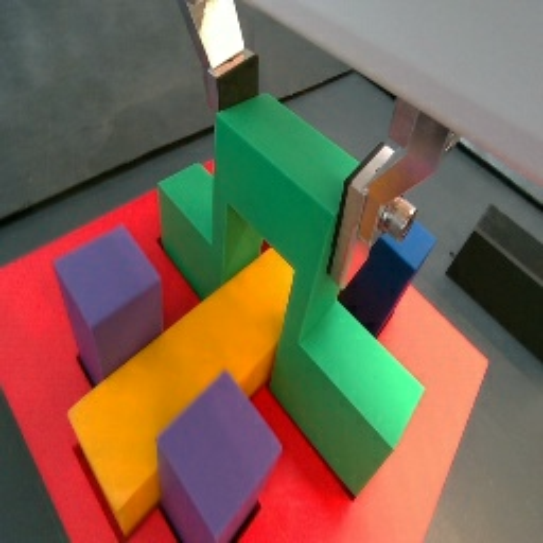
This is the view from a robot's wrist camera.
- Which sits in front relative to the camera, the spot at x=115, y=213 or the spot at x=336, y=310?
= spot at x=336, y=310
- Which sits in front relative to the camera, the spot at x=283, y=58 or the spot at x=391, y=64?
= spot at x=391, y=64
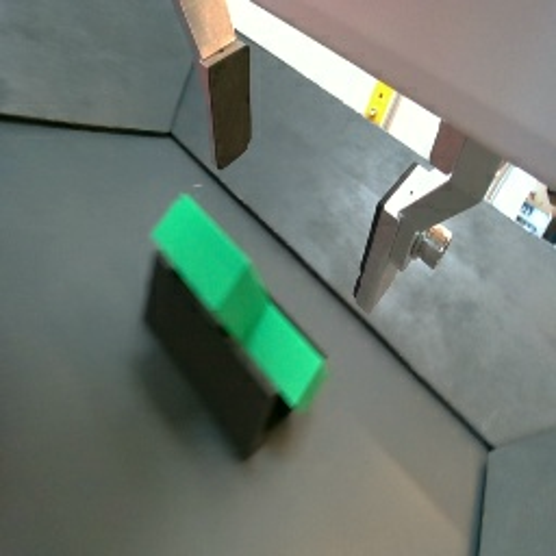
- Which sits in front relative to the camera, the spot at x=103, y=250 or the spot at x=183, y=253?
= spot at x=183, y=253
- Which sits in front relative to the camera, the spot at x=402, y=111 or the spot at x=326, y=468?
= spot at x=326, y=468
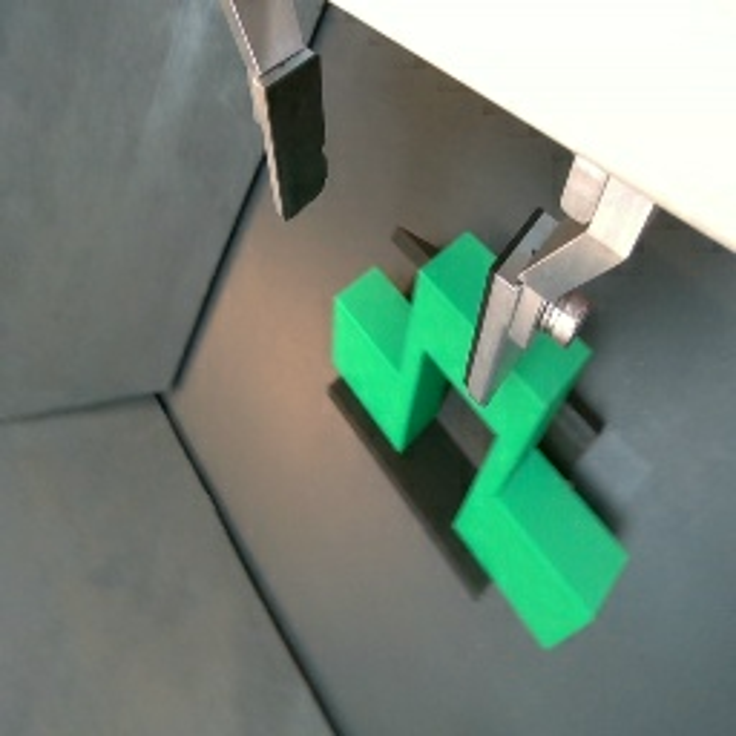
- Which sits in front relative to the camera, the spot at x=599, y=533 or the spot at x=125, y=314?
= spot at x=599, y=533
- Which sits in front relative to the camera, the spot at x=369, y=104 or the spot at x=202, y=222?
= spot at x=369, y=104
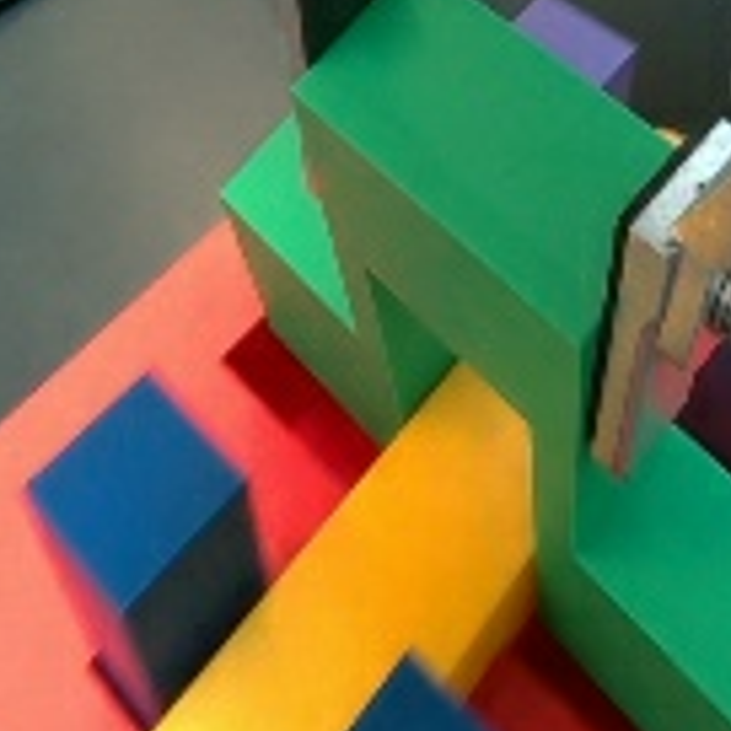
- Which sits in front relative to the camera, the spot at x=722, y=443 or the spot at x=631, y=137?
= spot at x=631, y=137
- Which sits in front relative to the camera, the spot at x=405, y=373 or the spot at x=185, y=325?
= spot at x=405, y=373
